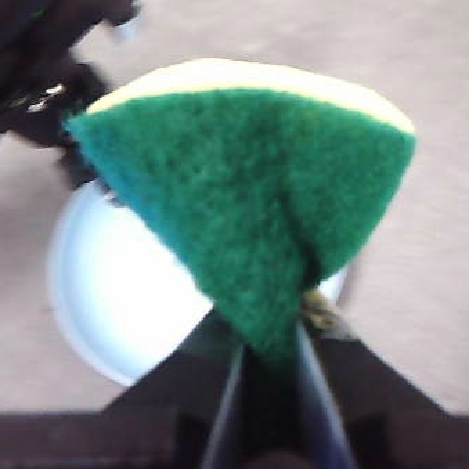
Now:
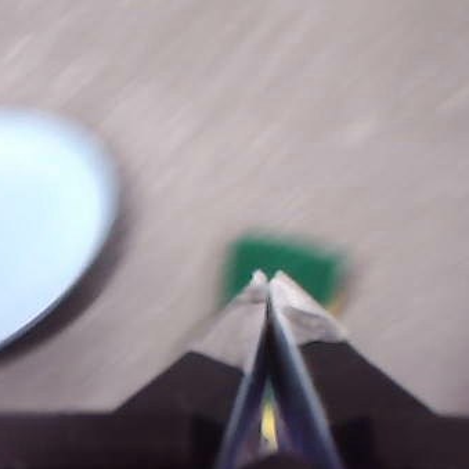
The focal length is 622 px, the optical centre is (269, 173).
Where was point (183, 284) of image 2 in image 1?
[403, 345]
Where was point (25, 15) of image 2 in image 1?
[264, 5]
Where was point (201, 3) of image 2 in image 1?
[441, 8]
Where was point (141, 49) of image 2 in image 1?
[376, 60]
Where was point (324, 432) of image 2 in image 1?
on the gripper
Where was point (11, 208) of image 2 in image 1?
hidden
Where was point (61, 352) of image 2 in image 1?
hidden
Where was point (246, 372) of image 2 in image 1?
on the gripper
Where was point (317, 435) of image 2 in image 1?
on the gripper
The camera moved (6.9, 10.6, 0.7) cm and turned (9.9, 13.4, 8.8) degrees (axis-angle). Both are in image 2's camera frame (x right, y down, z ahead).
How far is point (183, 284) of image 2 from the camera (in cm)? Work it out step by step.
In image 1: (403, 345)
Lens distortion: small
With the camera's turn undone = (403, 345) rotated by (-9.9, -13.4, -8.8) degrees = (293, 448)
Shift in y = 448 - 284 = 164 px
Pixels from centre = 448 - 173 = 275 px
Depth = (focal length * move down - pixels from centre * move ahead) / shift = (622 * 10.6 - 275 * 0.7) / 164 = (6593.2 - 192.5) / 164 = 6400.7 / 164 = 39.0 cm
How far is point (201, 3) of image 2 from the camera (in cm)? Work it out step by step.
In image 1: (441, 8)
Lens distortion: small
With the camera's turn undone = (441, 8) rotated by (-9.9, -13.4, -8.8) degrees = (271, 111)
Shift in y = 111 - 3 = 108 px
Pixels from centre = 111 - 173 = -62 px
Depth = (focal length * move down - pixels from centre * move ahead) / shift = (622 * 10.6 - (-62) * 0.7) / 108 = (6593.2 - (-43.4)) / 108 = 6636.6 / 108 = 61.5 cm
